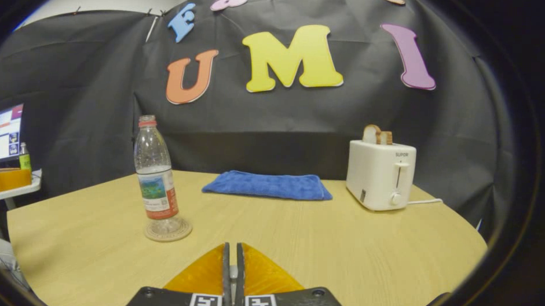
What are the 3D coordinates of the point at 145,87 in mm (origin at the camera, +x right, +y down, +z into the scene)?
(-772, -523, 959)

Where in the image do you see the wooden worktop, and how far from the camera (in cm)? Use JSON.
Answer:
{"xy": [339, 252], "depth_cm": 24.1}

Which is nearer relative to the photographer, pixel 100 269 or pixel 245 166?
pixel 100 269

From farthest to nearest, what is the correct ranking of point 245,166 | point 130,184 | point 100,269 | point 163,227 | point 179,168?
point 179,168, point 245,166, point 130,184, point 163,227, point 100,269

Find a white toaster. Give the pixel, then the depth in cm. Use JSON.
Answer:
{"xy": [381, 174], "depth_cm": 37.5}

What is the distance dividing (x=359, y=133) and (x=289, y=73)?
34.3 centimetres

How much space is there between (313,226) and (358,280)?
16.6 cm

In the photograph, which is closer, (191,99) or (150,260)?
(150,260)

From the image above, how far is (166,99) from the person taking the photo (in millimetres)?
915

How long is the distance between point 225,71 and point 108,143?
2.863 feet

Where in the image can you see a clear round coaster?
(168, 229)

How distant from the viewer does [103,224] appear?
24.9 cm

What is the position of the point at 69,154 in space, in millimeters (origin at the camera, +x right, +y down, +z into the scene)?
(-1163, -58, 633)

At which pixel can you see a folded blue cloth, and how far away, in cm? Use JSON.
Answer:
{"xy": [268, 185], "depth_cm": 53.8}

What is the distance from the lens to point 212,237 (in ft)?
0.902

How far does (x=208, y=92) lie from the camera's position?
0.813 m

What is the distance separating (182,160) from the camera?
35.49 inches

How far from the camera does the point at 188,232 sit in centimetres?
27.3

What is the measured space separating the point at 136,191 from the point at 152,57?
106.4 cm

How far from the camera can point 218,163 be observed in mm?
829

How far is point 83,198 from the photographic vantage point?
0.367 meters

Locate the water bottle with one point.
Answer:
[156, 174]
